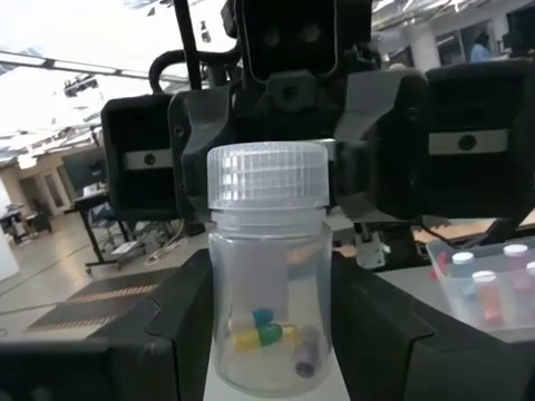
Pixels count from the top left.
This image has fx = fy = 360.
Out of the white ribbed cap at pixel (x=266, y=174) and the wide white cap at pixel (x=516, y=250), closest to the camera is the white ribbed cap.
